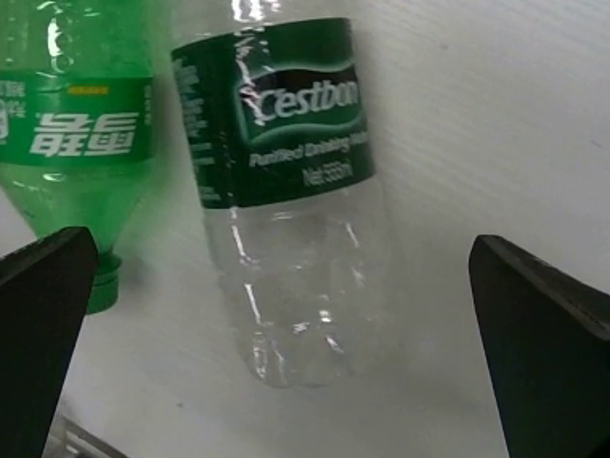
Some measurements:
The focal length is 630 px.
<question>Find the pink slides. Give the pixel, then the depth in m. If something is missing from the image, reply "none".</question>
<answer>none</answer>
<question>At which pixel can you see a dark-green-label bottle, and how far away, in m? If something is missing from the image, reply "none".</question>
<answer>(276, 156), 0.194m</answer>
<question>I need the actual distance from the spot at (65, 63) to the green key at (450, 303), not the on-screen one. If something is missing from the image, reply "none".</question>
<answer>none</answer>
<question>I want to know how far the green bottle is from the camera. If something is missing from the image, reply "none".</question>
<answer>The camera is separated from the green bottle by 0.214m.</answer>
